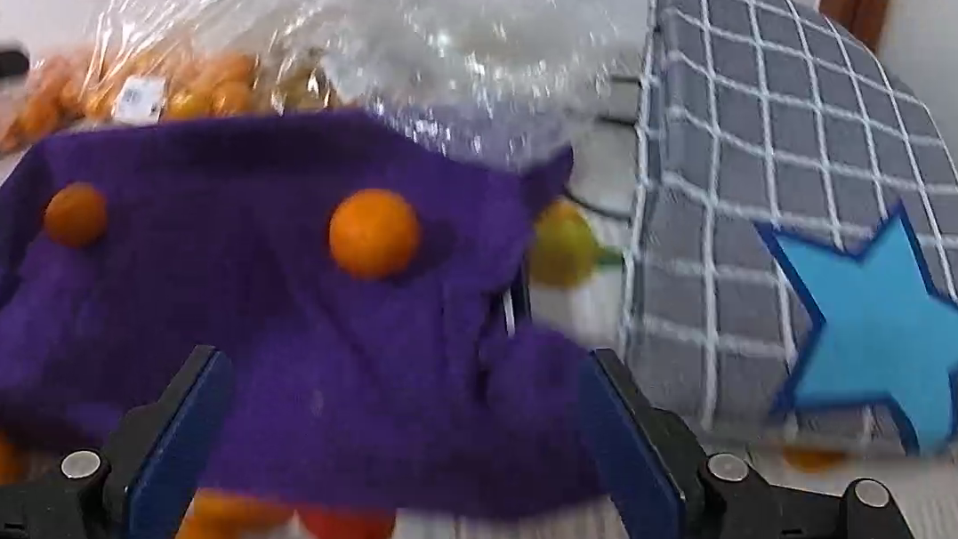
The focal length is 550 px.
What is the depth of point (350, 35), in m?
0.345
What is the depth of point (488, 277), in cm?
23.2
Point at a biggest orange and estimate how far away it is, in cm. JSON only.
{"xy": [375, 233], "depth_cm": 24.7}
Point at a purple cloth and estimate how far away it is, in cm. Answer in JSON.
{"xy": [395, 393], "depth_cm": 21.6}
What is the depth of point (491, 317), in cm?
23.1
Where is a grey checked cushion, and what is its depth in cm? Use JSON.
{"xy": [771, 116], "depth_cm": 27.1}
